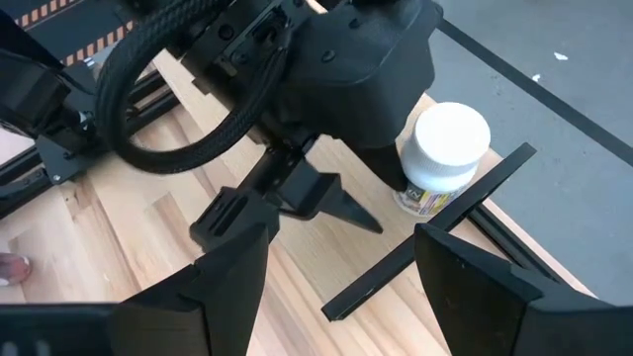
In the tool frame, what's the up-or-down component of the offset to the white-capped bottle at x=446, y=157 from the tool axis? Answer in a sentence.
In the eye-in-hand camera, the up/down gap between the gripper's aim and the white-capped bottle at x=446, y=157 is 1 millimetre up.
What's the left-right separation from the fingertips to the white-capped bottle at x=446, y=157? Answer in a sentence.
Relative to the jaws, the side-to-side position of the white-capped bottle at x=446, y=157 is 68 millimetres to the right.
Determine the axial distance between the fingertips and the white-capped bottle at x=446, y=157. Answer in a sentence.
The along-axis distance from the fingertips to the white-capped bottle at x=446, y=157 works out to 88 millimetres.
